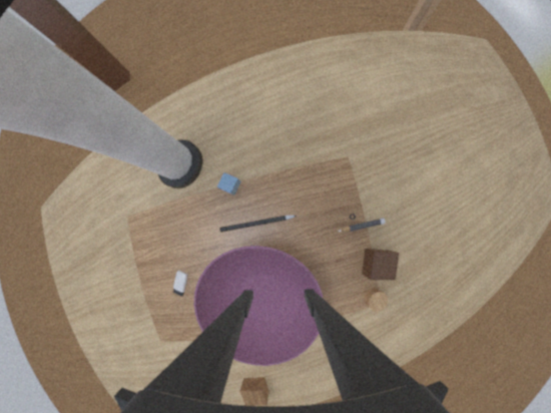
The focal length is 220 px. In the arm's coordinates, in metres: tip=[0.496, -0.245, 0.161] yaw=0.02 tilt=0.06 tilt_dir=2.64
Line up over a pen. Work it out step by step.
Pen: pixel (256, 222)
Going straight down, the gripper lands at: (283, 262)
Error right in the image: about -0.043 m
Error up in the image: about 0.061 m
Image right, in the arm's axes = (cos(yaw), sin(yaw)) = (cos(0.02), sin(0.02)) = (1.000, 0.020)
Image up, in the arm's axes = (-sin(yaw), cos(yaw)) = (-0.020, 1.000)
Move = error right * image right + error up * image up = -0.043 * (1.000, 0.020) + 0.061 * (-0.020, 1.000) = (-0.044, 0.060) m
Target = tip + move = (0.496, -0.245) + (-0.044, 0.060) = (0.452, -0.185) m
Distance to move = sqrt((-0.044)^2 + 0.060^2) = 0.074 m
Lined up already (within 0.02 m)? 0.074 >= 0.02, so no
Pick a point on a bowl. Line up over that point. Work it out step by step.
Bowl: pixel (273, 304)
Going straight down, the gripper lands at: (283, 262)
Error right in the image: about -0.020 m
Error up in the image: about -0.078 m
Image right, in the arm's axes = (cos(yaw), sin(yaw)) = (cos(0.02), sin(0.02)) = (1.000, 0.020)
Image up, in the arm's axes = (-sin(yaw), cos(yaw)) = (-0.020, 1.000)
Move = error right * image right + error up * image up = -0.020 * (1.000, 0.020) + (-0.078) * (-0.020, 1.000) = (-0.018, -0.078) m
Target = tip + move = (0.496, -0.245) + (-0.018, -0.078) = (0.478, -0.323) m
Distance to move = sqrt((-0.018)^2 + (-0.078)^2) = 0.080 m
Lined up already (within 0.02 m)? 0.080 >= 0.02, so no
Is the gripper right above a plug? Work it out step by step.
Plug: pixel (180, 282)
Going straight down, the gripper lands at: (283, 262)
Error right in the image: about -0.183 m
Error up in the image: about -0.042 m
Image right, in the arm's axes = (cos(yaw), sin(yaw)) = (cos(0.02), sin(0.02)) = (1.000, 0.020)
Image up, in the arm's axes = (-sin(yaw), cos(yaw)) = (-0.020, 1.000)
Move = error right * image right + error up * image up = -0.183 * (1.000, 0.020) + (-0.042) * (-0.020, 1.000) = (-0.182, -0.046) m
Target = tip + move = (0.496, -0.245) + (-0.182, -0.046) = (0.314, -0.291) m
Distance to move = sqrt((-0.182)^2 + (-0.046)^2) = 0.188 m
Lined up (within 0.02 m)? 0.188 >= 0.02, so no
